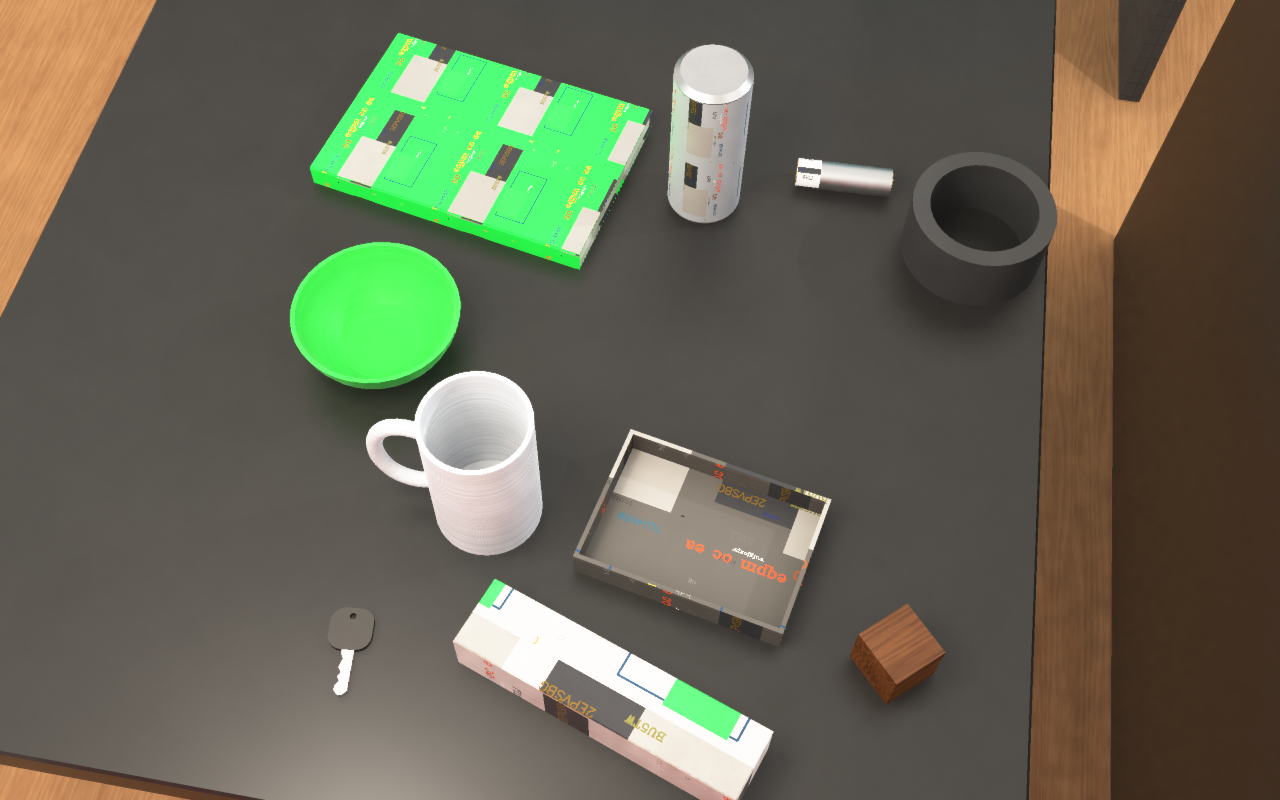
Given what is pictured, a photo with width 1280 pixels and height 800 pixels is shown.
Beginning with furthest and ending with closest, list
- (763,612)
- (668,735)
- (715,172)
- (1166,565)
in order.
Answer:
(1166,565) → (715,172) → (763,612) → (668,735)

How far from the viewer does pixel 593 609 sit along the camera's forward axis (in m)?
0.872

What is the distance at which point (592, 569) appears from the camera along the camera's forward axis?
87.2cm

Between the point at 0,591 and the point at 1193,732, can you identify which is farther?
the point at 1193,732

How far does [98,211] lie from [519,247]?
0.310m

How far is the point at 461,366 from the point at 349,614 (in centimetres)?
19.1

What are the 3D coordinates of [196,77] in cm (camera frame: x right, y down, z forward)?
(-34.5, -25.1, 109.1)

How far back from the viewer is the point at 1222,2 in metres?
2.174

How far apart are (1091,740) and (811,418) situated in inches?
32.79

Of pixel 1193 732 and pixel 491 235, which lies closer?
pixel 491 235

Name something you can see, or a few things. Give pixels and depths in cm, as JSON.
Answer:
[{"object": "box", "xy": [612, 695], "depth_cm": 80.7}, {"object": "book", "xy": [485, 149], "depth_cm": 103.7}]

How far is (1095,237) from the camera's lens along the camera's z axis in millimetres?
1939

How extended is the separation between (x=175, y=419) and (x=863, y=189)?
0.511 meters

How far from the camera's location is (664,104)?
1.085 m

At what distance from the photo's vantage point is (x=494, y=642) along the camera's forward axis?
822 millimetres

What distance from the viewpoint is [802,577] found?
0.862 m

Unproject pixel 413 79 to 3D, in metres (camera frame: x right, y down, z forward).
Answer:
(-0.173, -0.245, 1.071)

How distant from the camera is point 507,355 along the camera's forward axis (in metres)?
0.966
